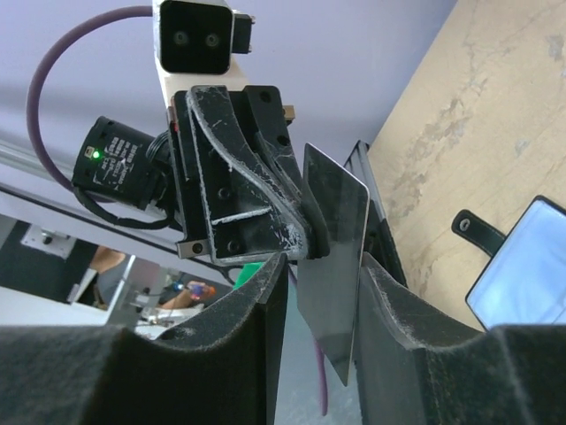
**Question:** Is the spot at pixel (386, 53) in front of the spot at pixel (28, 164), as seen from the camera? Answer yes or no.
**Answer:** Yes.

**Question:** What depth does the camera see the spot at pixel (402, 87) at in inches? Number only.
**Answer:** 25.7

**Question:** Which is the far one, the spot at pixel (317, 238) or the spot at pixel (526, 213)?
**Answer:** spot at pixel (526, 213)

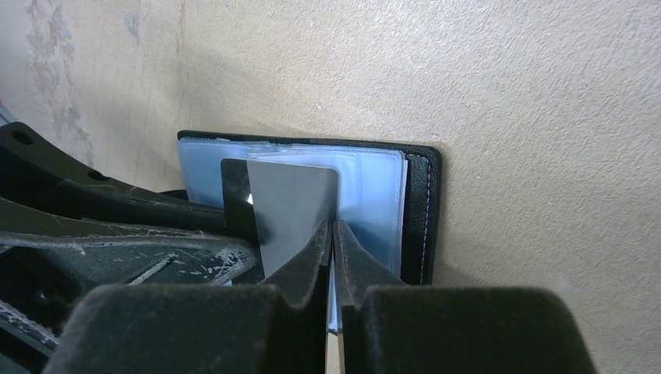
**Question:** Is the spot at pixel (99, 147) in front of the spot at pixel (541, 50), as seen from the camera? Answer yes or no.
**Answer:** No.

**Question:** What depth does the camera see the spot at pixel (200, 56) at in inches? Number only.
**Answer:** 7.0

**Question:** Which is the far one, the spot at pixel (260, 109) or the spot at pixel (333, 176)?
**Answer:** spot at pixel (260, 109)

